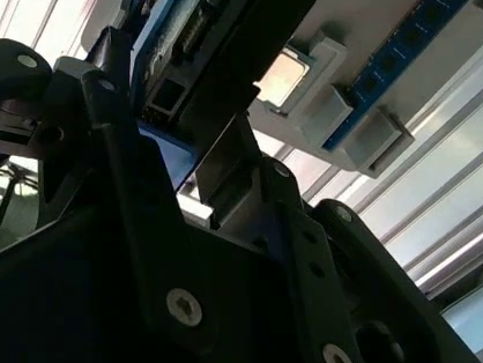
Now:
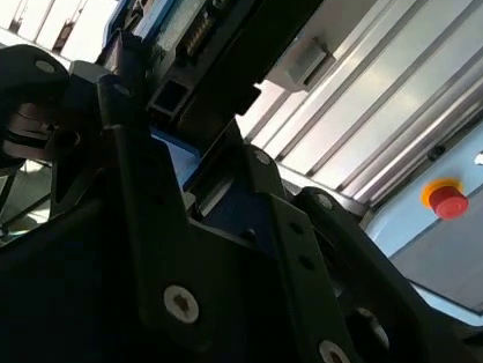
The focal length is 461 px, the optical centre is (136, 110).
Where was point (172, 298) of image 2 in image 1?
on the gripper
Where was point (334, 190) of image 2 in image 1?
hidden
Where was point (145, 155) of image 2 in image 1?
on the gripper
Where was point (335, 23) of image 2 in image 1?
[411, 88]
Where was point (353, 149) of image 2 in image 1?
[418, 234]
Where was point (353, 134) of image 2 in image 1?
[419, 216]
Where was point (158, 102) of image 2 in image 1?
moved
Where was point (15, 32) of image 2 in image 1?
out of view
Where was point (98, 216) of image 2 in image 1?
on the gripper
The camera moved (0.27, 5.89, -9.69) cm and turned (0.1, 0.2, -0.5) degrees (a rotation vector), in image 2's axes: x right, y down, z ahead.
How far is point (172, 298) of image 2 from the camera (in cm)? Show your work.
Same point in image 1: it moves with the camera, so can't triangulate
Estimated depth ≈ 6.5 cm
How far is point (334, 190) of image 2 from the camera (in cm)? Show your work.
Same point in image 1: hidden, so can't triangulate
Estimated depth ≈ 47.6 cm
